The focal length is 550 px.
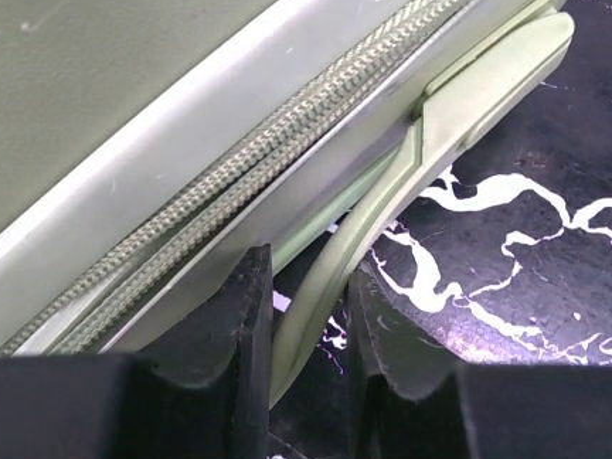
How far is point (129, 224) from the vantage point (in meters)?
0.099

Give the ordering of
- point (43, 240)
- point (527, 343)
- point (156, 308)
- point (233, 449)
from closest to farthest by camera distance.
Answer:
point (233, 449) < point (43, 240) < point (156, 308) < point (527, 343)

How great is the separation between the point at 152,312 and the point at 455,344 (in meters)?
0.122

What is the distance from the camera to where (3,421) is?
0.033 metres

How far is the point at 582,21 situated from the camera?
0.221 metres

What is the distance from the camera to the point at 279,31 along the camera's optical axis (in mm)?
89

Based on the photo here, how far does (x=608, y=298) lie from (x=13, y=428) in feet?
0.676

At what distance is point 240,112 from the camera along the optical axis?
0.316 ft

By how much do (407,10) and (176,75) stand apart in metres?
0.047

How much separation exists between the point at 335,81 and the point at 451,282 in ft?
0.408

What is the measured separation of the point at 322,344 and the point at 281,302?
2.2 centimetres

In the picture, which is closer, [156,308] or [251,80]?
[251,80]

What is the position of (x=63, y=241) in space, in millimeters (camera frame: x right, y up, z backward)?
(-40, -2, -92)

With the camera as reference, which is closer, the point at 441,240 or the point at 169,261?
the point at 169,261

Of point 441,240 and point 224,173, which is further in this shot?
point 441,240

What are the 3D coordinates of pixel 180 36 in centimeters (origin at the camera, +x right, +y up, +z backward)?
(-1.9, 3.0, -8.3)

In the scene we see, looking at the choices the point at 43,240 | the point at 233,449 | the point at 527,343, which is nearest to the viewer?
the point at 233,449

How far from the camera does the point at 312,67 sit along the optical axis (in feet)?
0.326

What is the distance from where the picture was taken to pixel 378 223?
14.2cm

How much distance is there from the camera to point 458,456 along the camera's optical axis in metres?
0.045

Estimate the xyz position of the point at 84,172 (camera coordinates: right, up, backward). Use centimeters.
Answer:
(-3.5, 0.9, -8.9)

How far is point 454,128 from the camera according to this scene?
0.139 meters

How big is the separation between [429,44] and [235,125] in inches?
1.87
